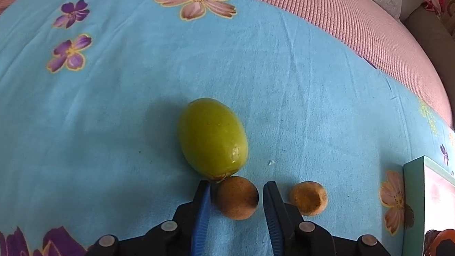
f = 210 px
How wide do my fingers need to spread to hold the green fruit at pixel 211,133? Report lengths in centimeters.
4 centimeters.
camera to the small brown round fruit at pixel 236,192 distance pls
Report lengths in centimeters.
12 centimeters.
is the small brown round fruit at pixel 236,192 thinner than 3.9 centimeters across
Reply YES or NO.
YES.
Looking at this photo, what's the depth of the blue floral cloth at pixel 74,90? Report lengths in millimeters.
117 millimeters.
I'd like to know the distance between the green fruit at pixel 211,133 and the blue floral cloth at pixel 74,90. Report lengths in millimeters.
108 millimeters.
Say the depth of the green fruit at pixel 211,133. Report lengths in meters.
0.11 meters.
